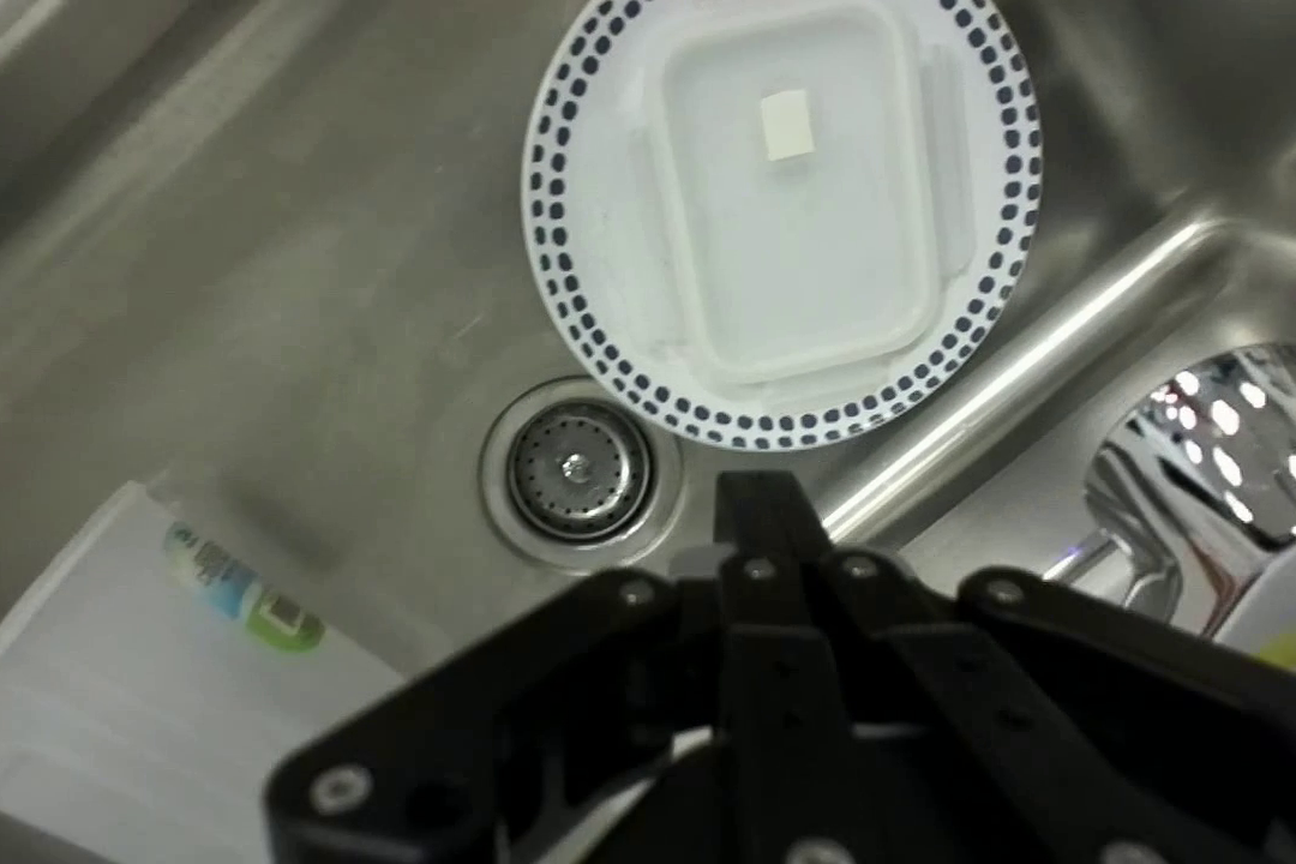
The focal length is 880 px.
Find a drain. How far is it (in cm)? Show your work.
Pixel: (580, 463)
Endpoints: (510, 471), (651, 471)
Apparent size = 651 - 510 = 141 px
Actual size ≈ 7.9 cm
Distance = focal length * actual size / apparent size = 880 * 7.9 / 141 = 49.3 cm
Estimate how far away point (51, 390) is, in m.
0.44
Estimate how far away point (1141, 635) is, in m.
0.11
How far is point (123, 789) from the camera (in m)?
0.43
